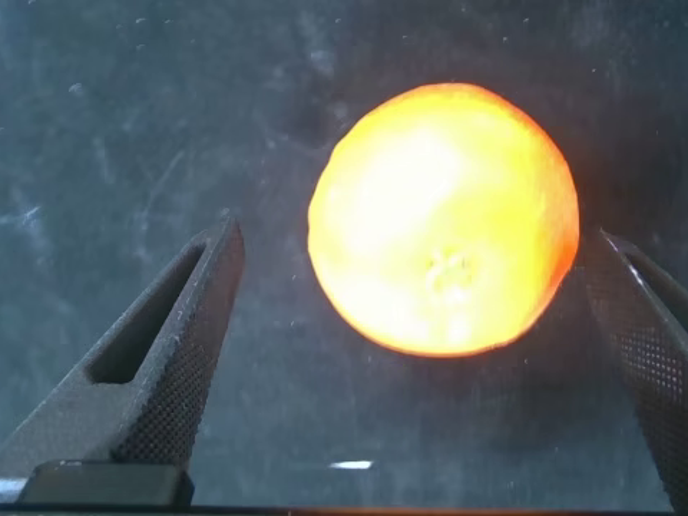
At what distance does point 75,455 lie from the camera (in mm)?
69

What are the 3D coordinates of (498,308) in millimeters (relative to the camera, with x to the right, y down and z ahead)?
(38, 13, 113)

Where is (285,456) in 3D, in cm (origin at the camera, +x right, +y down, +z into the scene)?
(-2.7, 9.3, 21.9)

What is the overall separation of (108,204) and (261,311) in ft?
0.22

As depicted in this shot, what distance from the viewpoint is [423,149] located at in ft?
0.34

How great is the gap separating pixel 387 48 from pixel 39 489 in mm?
130

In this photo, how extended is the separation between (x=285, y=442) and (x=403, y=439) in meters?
0.05

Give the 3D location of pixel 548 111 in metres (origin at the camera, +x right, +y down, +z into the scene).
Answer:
(0.064, -0.046, 0.141)

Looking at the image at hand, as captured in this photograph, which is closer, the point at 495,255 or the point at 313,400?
the point at 495,255

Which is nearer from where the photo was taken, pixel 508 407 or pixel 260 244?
pixel 260 244

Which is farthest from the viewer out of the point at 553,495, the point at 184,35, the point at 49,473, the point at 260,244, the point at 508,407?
the point at 553,495

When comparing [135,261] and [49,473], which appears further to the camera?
[135,261]

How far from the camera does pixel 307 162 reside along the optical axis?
0.15m

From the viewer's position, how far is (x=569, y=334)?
0.18m

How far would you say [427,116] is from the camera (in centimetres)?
10.6

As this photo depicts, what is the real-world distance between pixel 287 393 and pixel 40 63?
14.6cm

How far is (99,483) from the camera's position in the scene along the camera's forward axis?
0.07 meters

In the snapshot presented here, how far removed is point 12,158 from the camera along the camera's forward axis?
0.533 feet

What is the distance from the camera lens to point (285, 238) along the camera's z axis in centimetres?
16.9

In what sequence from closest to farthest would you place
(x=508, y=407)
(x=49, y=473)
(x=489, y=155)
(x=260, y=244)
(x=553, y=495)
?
(x=49, y=473), (x=489, y=155), (x=260, y=244), (x=508, y=407), (x=553, y=495)

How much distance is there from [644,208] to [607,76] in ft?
0.16

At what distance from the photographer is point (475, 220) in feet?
0.34

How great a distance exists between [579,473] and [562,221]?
6.42 inches
